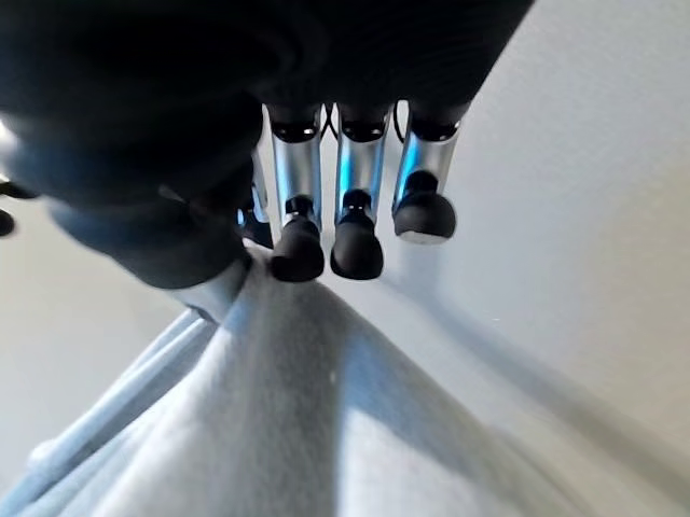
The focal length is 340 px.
Q: The spot at 451,226 further away than the spot at 226,245? Yes or no?
A: Yes
Q: Compute the norm of the vector from the spot at 174,392 to the spot at 293,111. (Unit: meters) Number only.
A: 0.092
Q: Depth-wise, the spot at 44,493 or the spot at 398,70: which comes first?
A: spot at 398,70
Q: distance from camera to the spot at 293,111 (meters)? Number only.
A: 0.099
Q: Which is the far one, the spot at 174,392 or the spot at 171,213?
A: spot at 174,392
